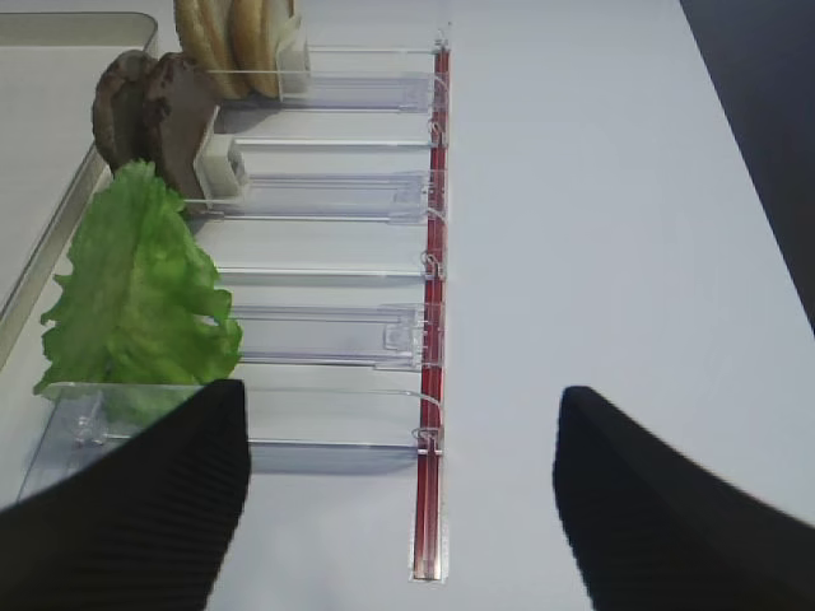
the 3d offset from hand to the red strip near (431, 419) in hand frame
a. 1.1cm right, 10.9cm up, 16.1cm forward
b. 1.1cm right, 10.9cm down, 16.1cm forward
b

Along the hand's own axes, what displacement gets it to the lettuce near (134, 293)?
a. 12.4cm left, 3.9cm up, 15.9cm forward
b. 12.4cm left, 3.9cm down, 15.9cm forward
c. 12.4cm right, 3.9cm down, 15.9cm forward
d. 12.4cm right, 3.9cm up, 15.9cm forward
b

